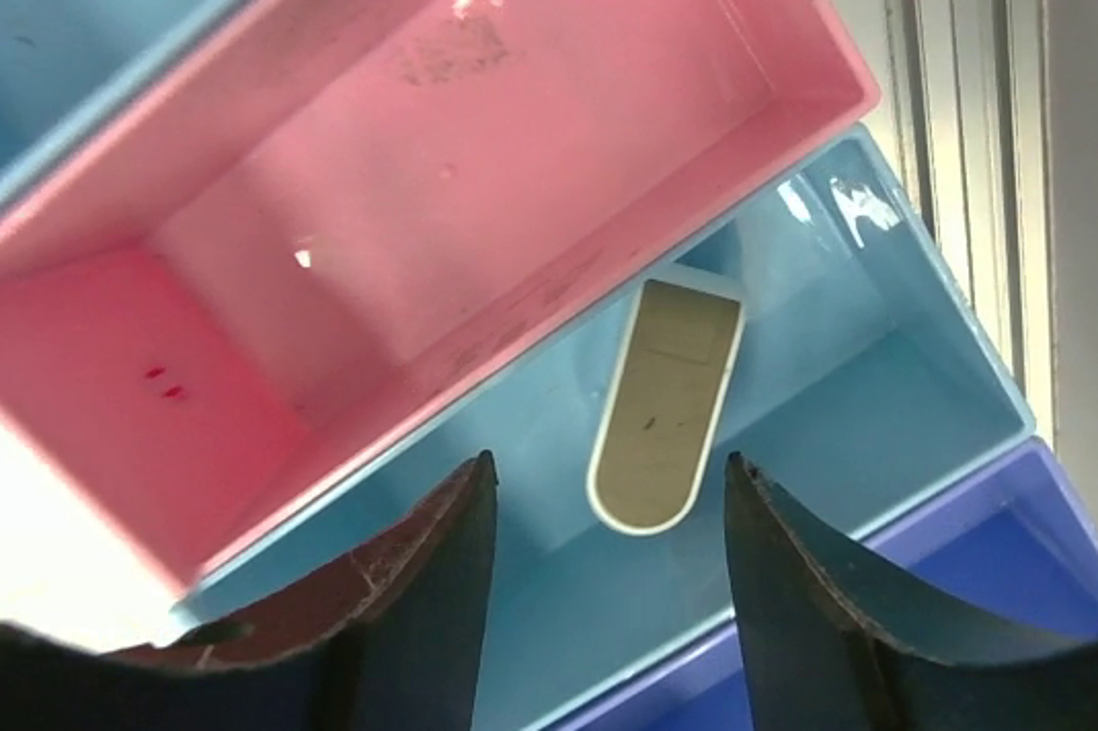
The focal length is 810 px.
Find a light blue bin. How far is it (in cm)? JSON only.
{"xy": [873, 395], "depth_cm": 21.7}
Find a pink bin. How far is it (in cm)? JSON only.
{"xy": [512, 83], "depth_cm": 20.4}
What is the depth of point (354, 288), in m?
0.221
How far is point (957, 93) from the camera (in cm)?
22.8
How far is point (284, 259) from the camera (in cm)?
21.8
